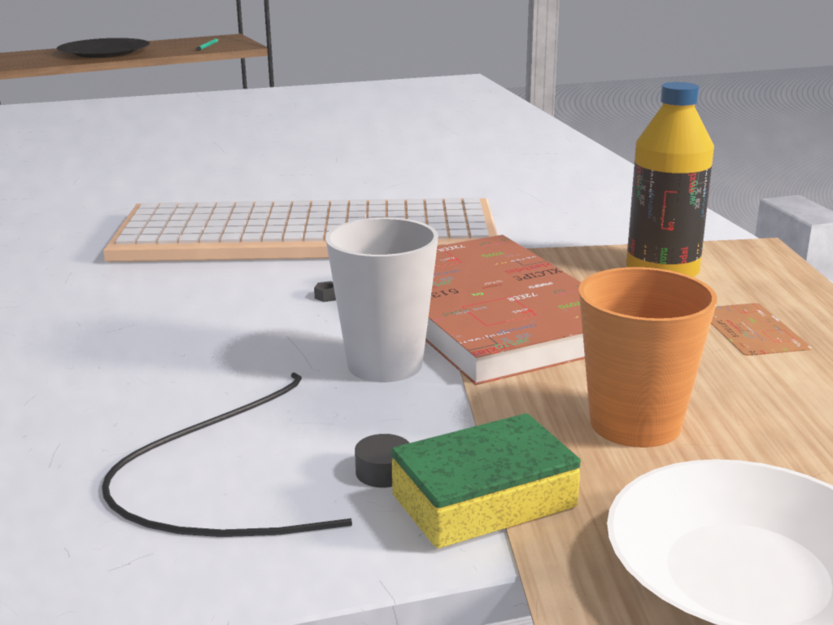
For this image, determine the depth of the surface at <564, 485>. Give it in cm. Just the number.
56.8
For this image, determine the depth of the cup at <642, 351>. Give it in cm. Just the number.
60.1
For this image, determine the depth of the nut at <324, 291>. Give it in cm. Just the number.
84.8
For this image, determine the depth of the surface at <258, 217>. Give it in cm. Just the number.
99.0
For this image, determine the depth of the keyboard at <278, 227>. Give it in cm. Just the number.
96.4
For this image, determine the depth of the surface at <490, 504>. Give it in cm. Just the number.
54.9
